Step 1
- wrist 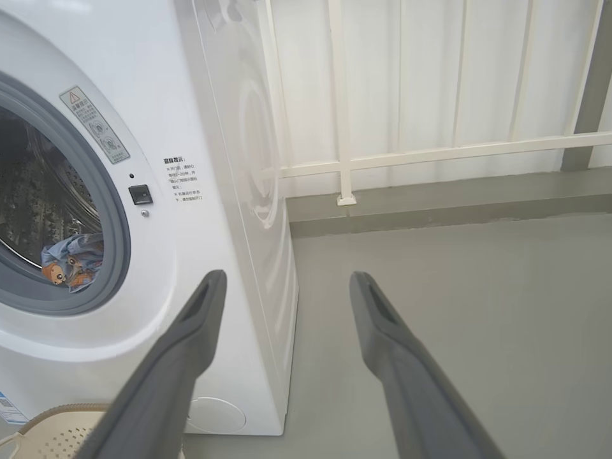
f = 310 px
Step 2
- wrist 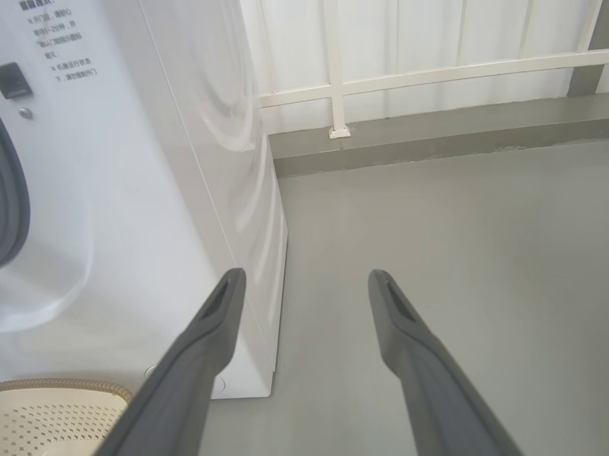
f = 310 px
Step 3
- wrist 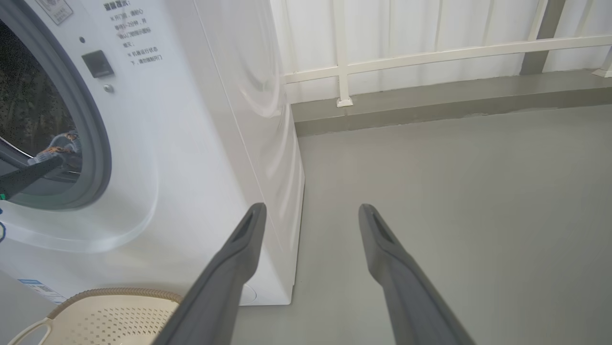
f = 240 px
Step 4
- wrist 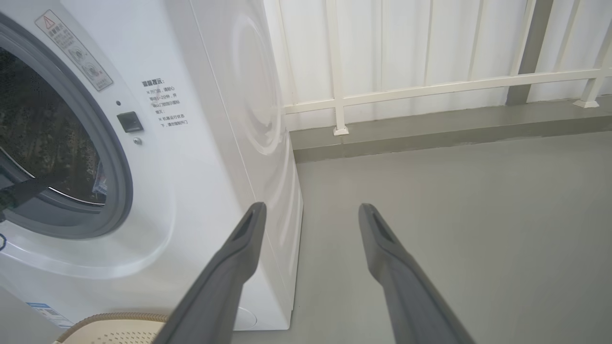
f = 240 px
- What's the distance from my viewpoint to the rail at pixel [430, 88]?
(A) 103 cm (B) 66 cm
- A
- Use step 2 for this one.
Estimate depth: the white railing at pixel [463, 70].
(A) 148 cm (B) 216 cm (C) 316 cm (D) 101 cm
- D
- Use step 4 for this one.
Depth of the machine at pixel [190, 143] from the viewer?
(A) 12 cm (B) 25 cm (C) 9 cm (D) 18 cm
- B
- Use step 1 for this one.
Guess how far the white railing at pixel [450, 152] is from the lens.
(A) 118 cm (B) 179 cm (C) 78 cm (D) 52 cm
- A
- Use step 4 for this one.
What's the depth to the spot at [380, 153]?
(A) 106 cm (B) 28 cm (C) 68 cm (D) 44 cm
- A
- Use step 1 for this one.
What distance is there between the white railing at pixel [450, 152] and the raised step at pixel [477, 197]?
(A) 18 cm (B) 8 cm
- A
